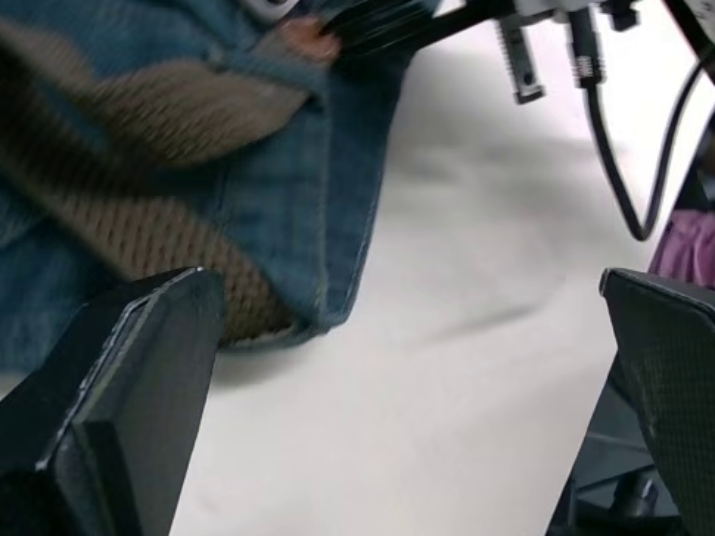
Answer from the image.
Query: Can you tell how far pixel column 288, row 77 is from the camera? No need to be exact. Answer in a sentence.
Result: The depth of pixel column 288, row 77 is 9 inches.
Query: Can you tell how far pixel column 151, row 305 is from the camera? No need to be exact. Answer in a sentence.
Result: The depth of pixel column 151, row 305 is 3 inches.
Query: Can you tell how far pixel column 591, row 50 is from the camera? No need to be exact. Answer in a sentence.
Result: The depth of pixel column 591, row 50 is 9 inches.
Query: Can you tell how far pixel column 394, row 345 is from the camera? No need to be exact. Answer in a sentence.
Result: The depth of pixel column 394, row 345 is 11 inches.
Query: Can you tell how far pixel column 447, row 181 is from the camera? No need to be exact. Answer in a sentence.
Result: The depth of pixel column 447, row 181 is 12 inches.
